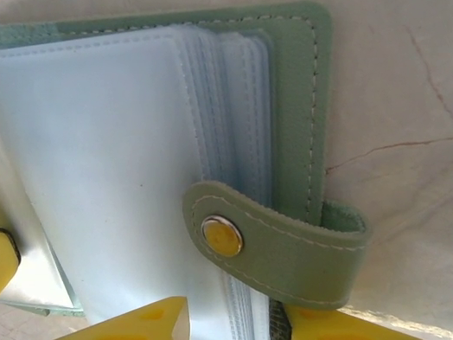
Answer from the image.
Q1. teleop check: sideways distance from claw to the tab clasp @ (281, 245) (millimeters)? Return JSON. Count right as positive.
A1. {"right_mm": 10}

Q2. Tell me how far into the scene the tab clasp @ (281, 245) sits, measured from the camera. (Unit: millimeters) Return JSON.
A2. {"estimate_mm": 67}

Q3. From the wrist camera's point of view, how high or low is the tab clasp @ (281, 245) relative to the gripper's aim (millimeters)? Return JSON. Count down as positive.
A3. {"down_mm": -32}

